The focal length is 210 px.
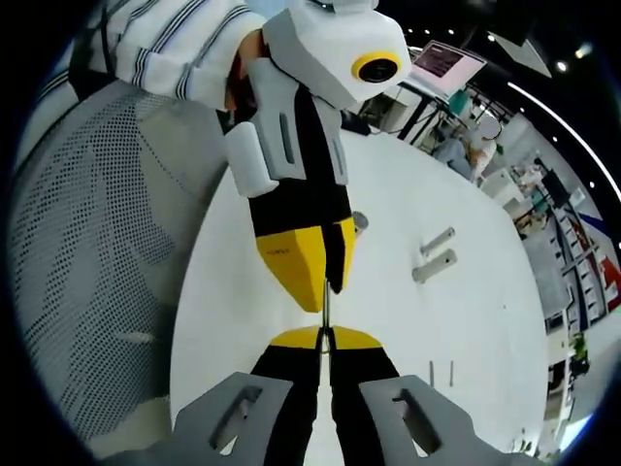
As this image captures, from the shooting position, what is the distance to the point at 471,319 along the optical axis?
0.253 meters

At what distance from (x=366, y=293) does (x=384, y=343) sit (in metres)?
0.060

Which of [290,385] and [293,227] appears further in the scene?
[293,227]

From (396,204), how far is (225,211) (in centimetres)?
26.1

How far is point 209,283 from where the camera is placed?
16.4 cm

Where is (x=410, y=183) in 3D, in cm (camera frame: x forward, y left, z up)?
(39.2, -18.7, 11.2)

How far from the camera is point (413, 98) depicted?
148.5 cm

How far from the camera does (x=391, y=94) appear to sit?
152.2 cm

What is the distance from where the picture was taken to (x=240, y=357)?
5.53 inches

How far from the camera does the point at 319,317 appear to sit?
185mm

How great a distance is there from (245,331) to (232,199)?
0.146 m

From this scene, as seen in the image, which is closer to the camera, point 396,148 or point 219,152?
point 219,152

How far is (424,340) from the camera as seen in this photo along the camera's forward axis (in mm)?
208

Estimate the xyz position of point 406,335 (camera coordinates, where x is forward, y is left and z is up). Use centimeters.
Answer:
(20.4, -9.8, -11.5)

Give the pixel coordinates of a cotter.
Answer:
(326, 297)

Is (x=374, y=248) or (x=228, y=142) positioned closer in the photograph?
(x=228, y=142)

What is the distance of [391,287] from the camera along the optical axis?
23.3cm

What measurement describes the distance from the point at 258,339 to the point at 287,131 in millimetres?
158
